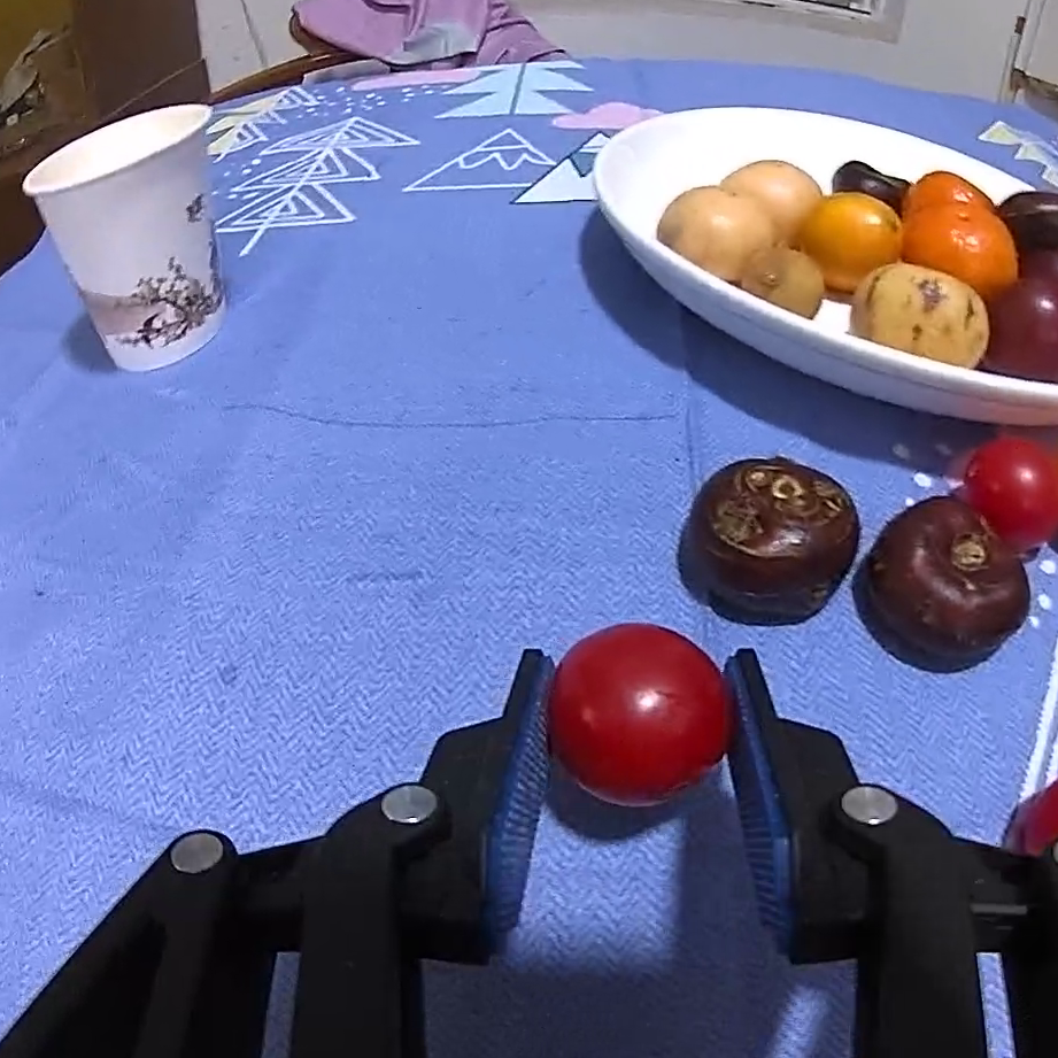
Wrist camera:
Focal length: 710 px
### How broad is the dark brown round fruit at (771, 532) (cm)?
3.9 centimeters

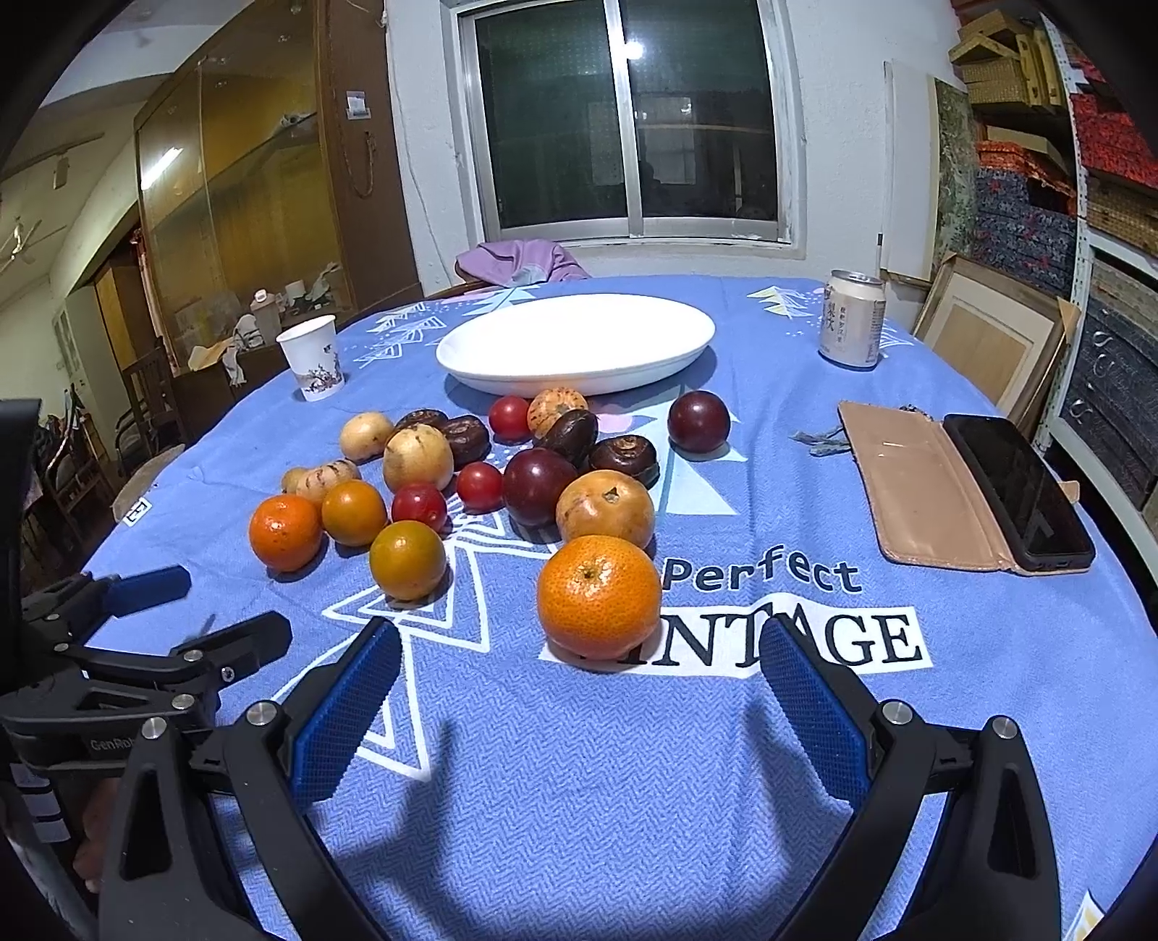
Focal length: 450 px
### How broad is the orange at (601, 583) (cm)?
4.4 centimeters

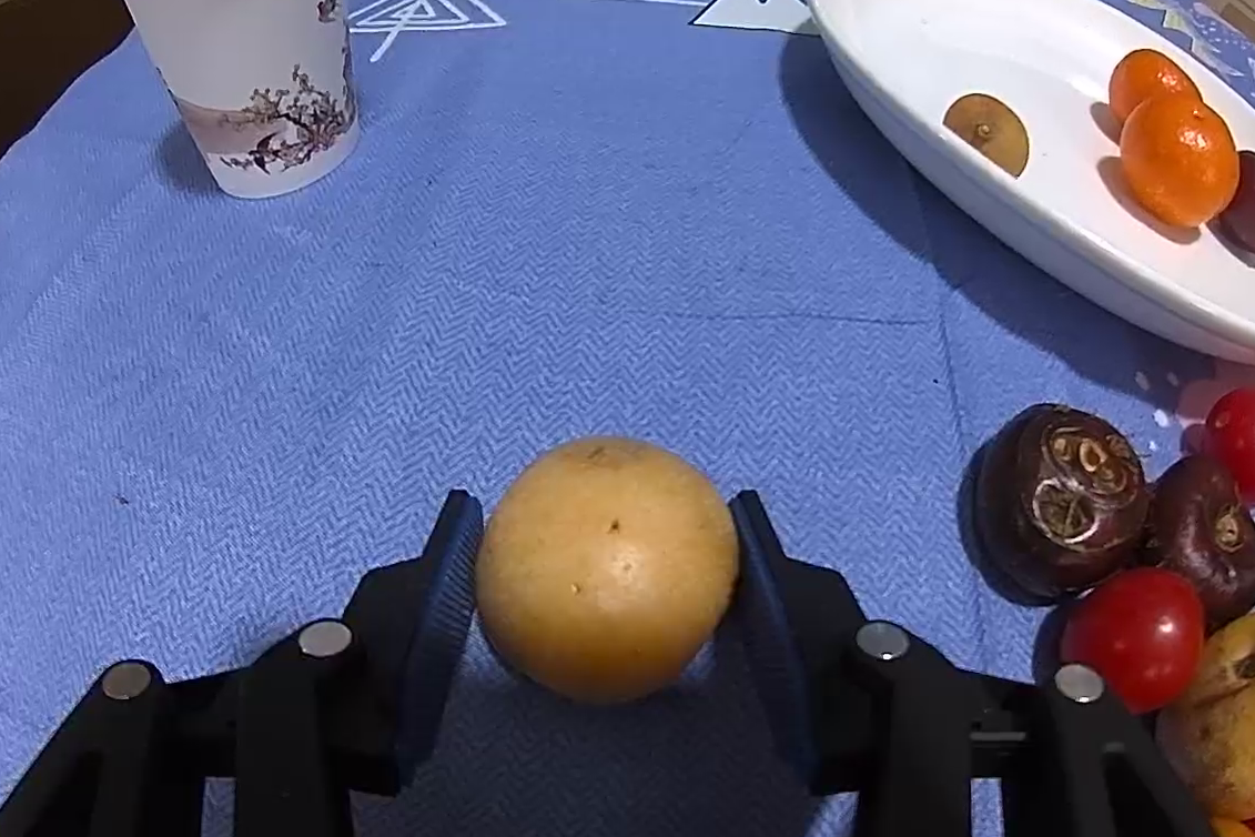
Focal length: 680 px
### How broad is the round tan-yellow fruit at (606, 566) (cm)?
3.9 centimeters

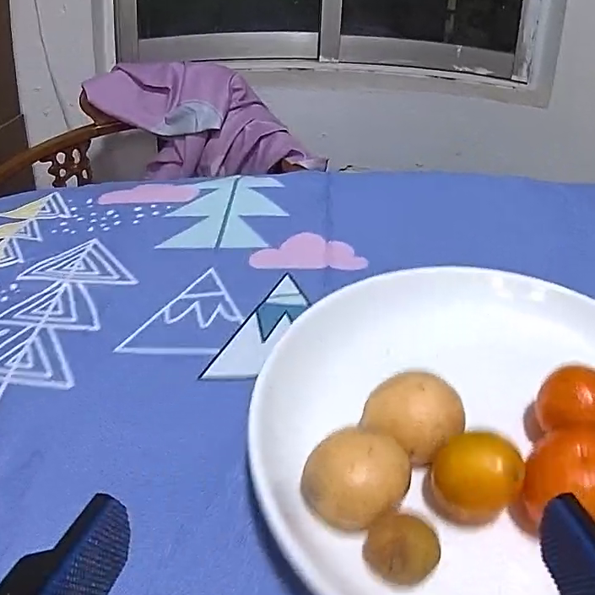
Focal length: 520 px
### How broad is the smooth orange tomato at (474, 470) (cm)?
4.0 centimeters

